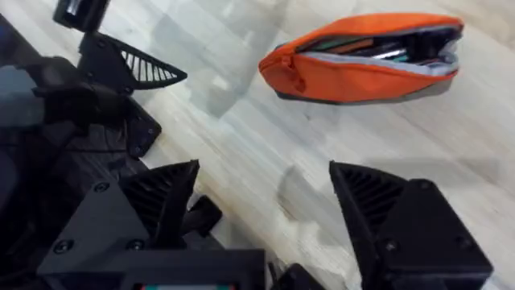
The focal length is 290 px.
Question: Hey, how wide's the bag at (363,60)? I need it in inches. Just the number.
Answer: 3.8

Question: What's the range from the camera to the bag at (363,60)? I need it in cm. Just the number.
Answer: 32.0

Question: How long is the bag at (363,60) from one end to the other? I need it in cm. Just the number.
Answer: 22.7

